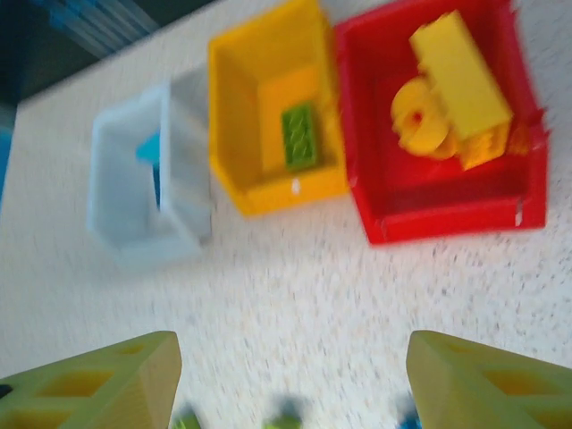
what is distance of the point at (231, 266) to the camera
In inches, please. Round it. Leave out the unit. 15
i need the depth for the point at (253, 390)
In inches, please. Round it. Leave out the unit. 13
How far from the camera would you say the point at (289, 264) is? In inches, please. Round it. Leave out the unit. 14
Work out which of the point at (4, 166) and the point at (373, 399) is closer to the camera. point at (373, 399)
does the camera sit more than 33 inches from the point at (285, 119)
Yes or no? No
